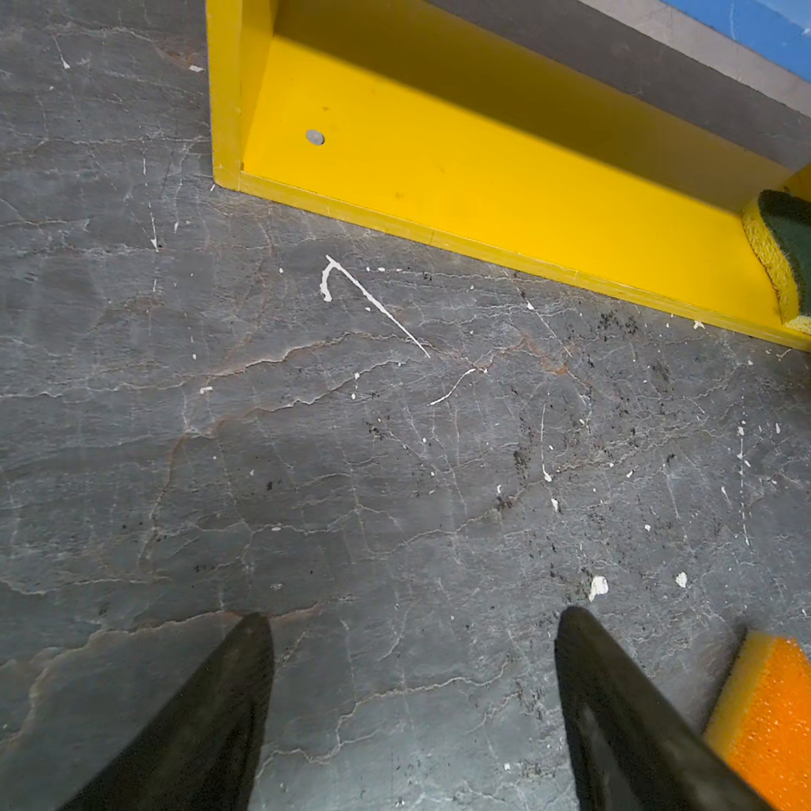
Suppose the image is cut down the middle and the two halves trade places. Would the orange sponge located at (784, 730) then sit in the left-hand half? yes
If this photo were mirrored horizontally, on which side of the green sponge located at (789, 232) would the gripper appear, left or right? right
If a robot cleared objects in order of distance from the camera, nearest first, would the orange sponge located at (784, 730) be cleared before the green sponge located at (789, 232)? yes
